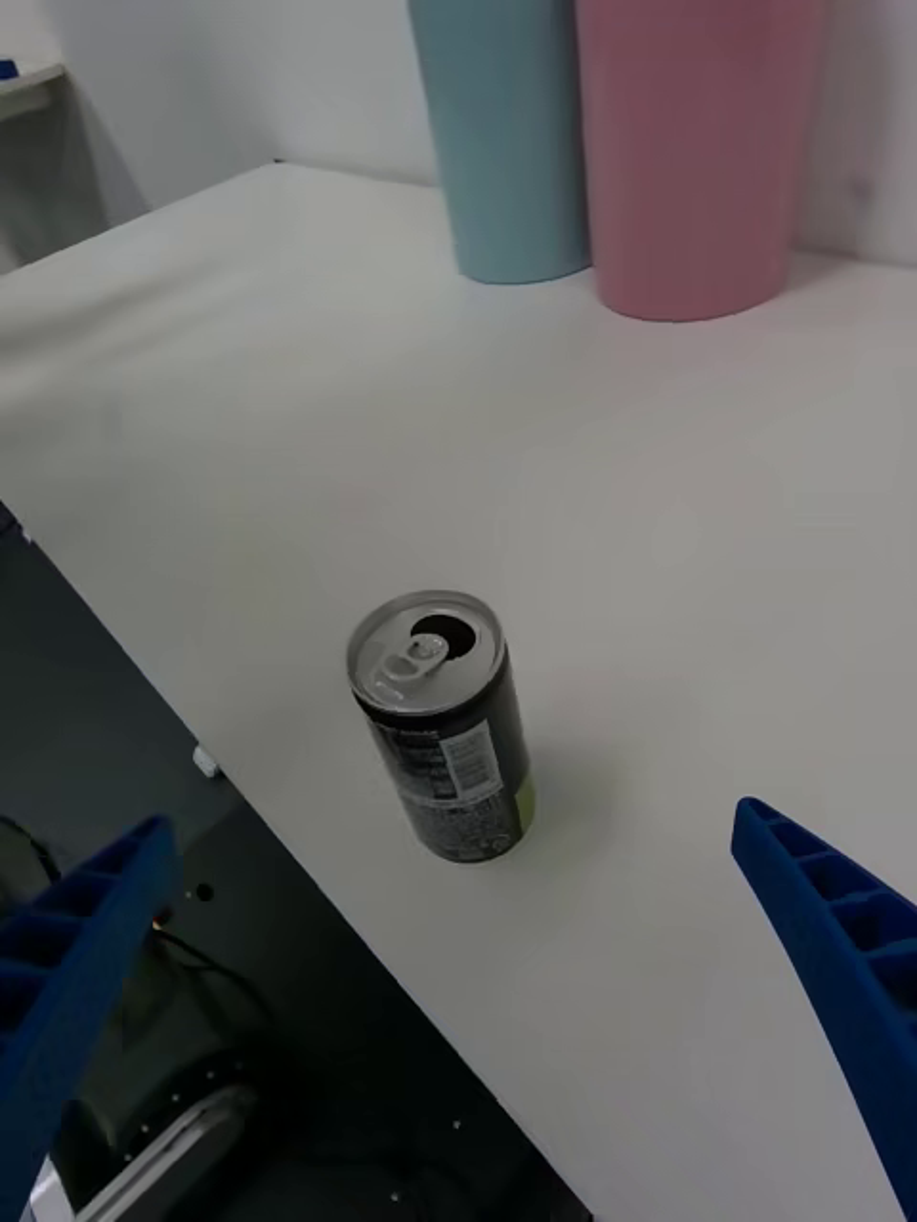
> What's the range from the camera to the can? Report lengths in centimeters. Tell me briefly.
Looking through the camera, the can is about 23.1 centimetres away.
> Can I get the width of the can? Report lengths in centimeters. Tell me briefly.
The breadth of the can is about 5.0 centimetres.
